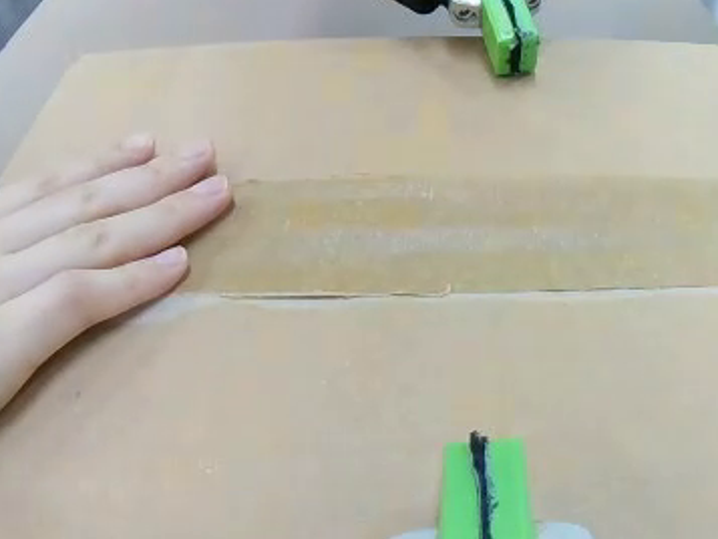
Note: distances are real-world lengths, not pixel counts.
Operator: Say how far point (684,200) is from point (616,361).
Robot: approx. 2.6 inches
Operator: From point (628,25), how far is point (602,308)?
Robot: approx. 16.0 inches
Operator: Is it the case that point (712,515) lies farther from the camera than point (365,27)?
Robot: no
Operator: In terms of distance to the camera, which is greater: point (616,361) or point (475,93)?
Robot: point (475,93)
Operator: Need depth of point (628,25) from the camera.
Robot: approx. 20.4 inches
